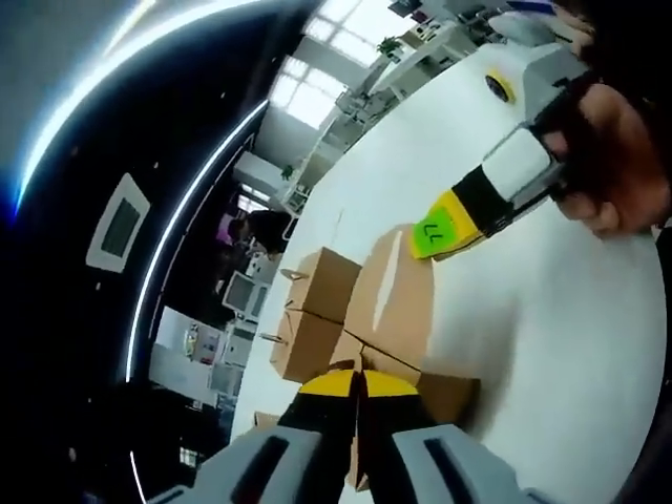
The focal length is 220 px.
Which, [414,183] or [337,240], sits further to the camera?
[337,240]

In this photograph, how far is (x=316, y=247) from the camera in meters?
0.637

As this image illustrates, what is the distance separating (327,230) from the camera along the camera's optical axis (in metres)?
0.620

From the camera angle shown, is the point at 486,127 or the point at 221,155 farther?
the point at 221,155

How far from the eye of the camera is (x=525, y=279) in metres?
0.140

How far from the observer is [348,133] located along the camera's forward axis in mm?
4037

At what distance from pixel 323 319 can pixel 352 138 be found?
4.750m

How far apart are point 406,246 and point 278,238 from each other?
2323 mm

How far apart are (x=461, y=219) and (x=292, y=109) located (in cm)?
570.1

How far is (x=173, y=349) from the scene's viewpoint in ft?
8.871

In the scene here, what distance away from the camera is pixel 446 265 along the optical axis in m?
0.221

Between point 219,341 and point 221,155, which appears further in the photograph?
point 221,155

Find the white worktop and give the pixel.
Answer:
[546,347]

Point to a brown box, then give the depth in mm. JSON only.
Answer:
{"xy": [391, 307], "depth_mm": 122}

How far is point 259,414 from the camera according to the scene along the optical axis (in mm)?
307

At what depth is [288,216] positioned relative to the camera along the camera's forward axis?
235.6cm

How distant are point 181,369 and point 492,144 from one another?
17.781 ft

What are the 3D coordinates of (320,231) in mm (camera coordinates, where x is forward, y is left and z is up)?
(671, 98, 119)

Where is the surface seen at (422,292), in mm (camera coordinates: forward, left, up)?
(121, -40, -13)
